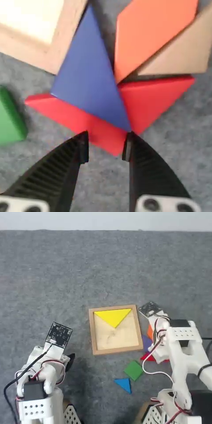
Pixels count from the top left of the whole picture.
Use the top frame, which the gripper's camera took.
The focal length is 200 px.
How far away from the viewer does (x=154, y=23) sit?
0.322 ft

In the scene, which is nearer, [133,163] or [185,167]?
[133,163]

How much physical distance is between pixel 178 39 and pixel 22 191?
98mm

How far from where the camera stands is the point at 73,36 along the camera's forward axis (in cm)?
9.9

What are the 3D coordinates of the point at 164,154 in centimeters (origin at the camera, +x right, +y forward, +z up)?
(4.1, 14.4, -3.4)

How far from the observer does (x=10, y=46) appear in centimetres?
10.1

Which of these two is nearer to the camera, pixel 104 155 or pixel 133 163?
pixel 133 163

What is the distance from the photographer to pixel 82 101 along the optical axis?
0.374ft

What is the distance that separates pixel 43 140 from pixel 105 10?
0.093 m

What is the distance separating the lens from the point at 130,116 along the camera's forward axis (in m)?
0.124

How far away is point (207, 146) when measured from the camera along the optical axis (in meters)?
0.140

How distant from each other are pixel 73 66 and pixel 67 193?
2.44 inches

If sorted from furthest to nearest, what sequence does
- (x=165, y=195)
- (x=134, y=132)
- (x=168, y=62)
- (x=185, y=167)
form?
1. (x=185, y=167)
2. (x=134, y=132)
3. (x=168, y=62)
4. (x=165, y=195)

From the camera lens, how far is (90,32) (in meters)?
0.097

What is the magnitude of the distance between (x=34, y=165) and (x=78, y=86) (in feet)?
0.151

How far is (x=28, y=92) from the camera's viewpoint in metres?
0.122

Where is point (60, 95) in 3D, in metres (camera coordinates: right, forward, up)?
(-0.026, 0.112, 0.006)
